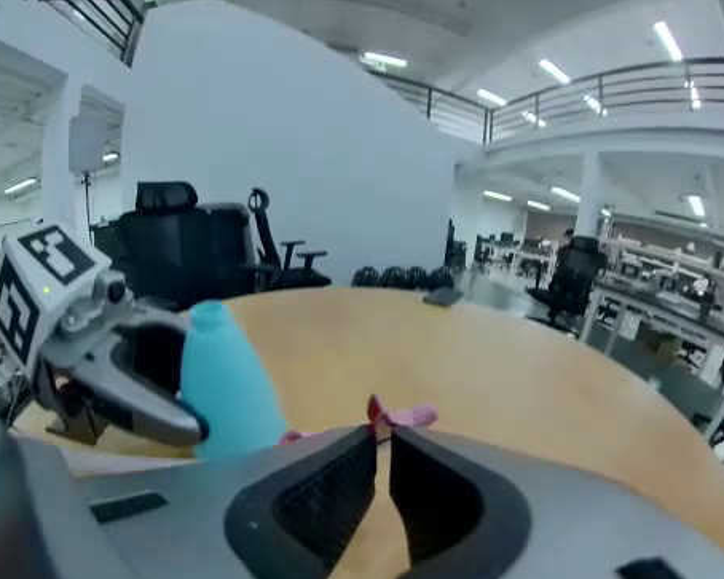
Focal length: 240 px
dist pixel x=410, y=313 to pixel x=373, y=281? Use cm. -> 241.4 cm
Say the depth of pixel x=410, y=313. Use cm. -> 56.9 cm
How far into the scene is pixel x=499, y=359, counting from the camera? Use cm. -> 37.3 cm
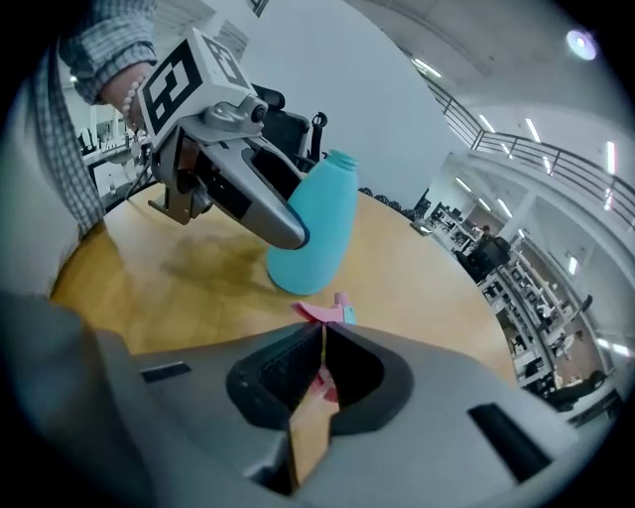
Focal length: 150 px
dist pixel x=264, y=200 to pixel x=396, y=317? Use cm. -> 21.4 cm
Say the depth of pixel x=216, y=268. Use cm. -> 14.6 cm
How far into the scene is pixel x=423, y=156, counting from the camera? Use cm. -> 225.1 cm
